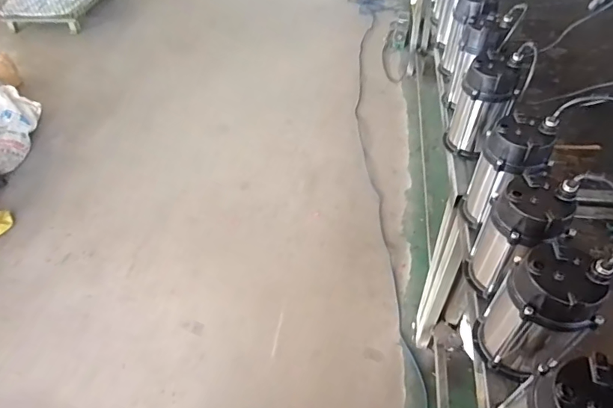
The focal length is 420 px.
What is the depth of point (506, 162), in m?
0.86
